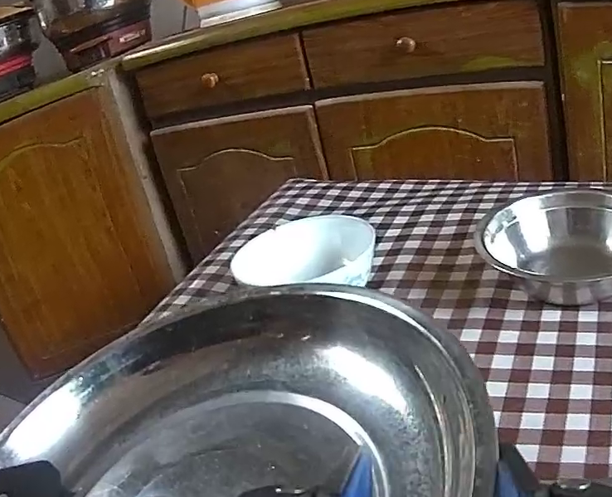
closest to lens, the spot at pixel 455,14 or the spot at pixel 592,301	the spot at pixel 592,301
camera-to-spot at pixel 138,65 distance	110.8 centimeters
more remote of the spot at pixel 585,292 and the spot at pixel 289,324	the spot at pixel 585,292
